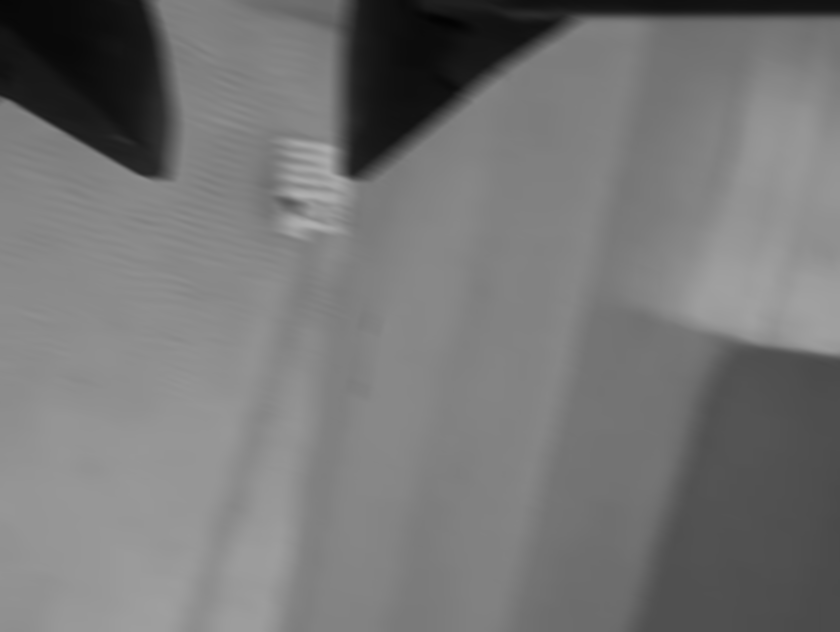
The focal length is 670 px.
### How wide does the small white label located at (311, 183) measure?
0.7 inches.

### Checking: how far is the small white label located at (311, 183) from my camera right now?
6.4 inches.

